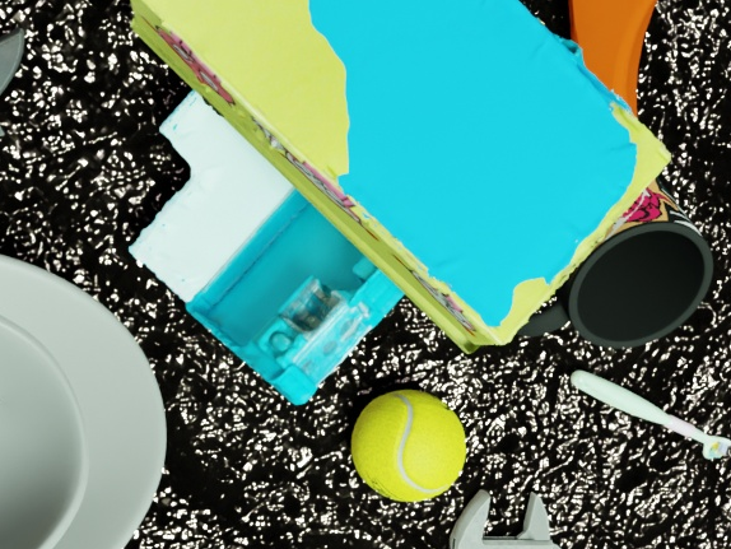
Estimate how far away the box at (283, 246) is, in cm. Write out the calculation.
Opposite edges: (162, 122), (375, 326)
Physical span ≈ 14.4 cm
Span in pixels = √((375 − 162)² + (326 − 122)²) = 295 px
Focal length ≈ 1170 px
Distance from the camera = focal length × physical span / span in pixels = 1170 × 14.4 / 295 = 57.1 cm
